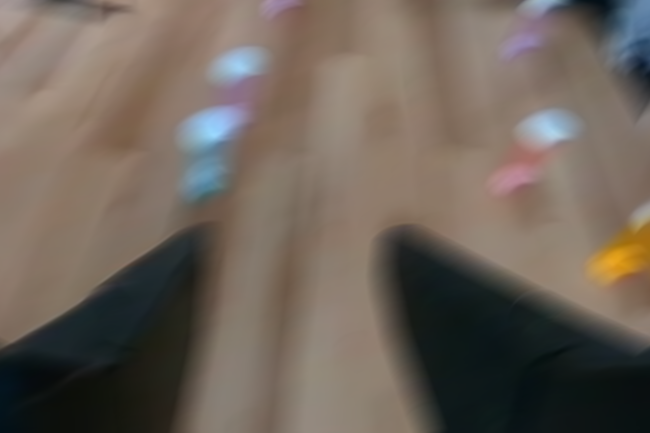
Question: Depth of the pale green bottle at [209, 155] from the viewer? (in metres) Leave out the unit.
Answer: 0.331

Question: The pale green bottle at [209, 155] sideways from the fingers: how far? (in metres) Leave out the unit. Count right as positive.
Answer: -0.042

